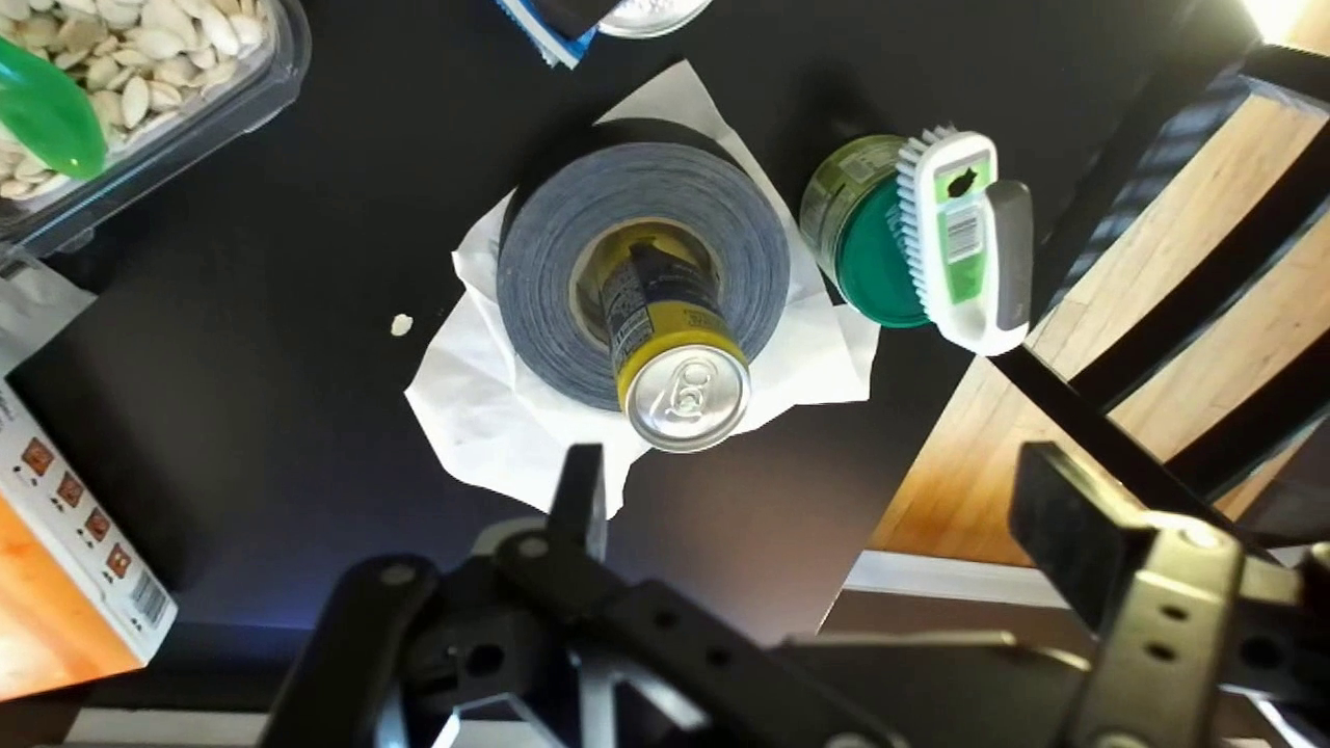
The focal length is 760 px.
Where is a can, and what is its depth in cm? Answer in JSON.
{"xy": [676, 356], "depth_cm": 30.7}
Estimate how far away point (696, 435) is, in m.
0.332
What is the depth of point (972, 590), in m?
1.998
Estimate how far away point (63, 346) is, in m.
0.416
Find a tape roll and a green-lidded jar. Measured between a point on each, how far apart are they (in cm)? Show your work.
Tape roll: pixel (644, 172), depth ≈ 36.0 cm
Green-lidded jar: pixel (852, 201), depth ≈ 37.2 cm
Offset in the image plane ≈ 10.2 cm
Depth offset = 37.2 - 36.0 = 1.2 cm
Total distance = √(offset in the image plane² + depth offset²) = √(10.2² + 1.2²) = 10.3 cm
